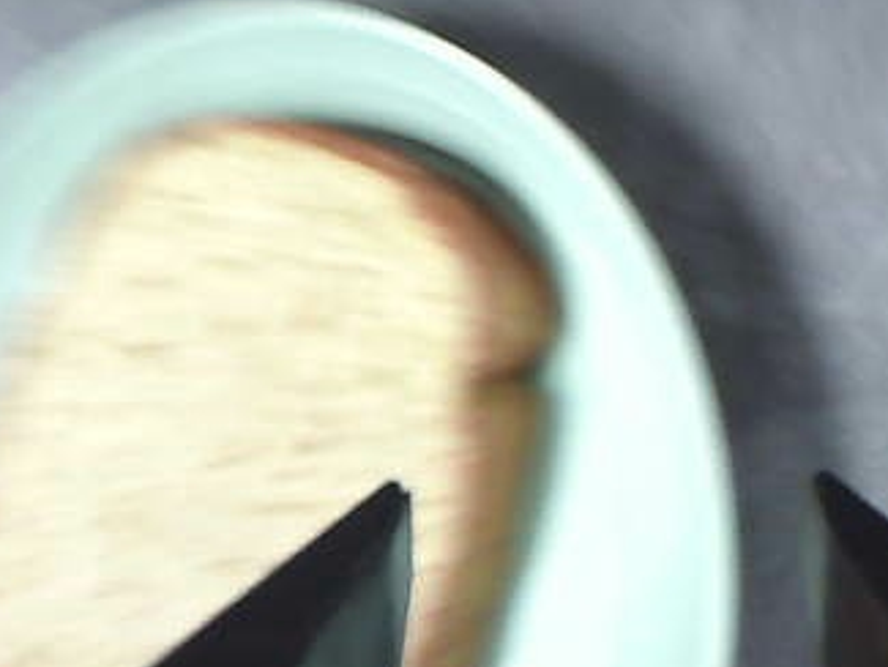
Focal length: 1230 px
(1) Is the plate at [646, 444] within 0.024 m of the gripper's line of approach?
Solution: no
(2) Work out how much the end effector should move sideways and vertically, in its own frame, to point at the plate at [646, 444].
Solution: To center the plate at [646, 444] on the tool axis, the gripper moves 0.007 m right and 0.035 m down.
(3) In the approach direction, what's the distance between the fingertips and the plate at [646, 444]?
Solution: Projected onto the approach axis, the distance from the fingertips to the plate at [646, 444] comes to 0.072 m.
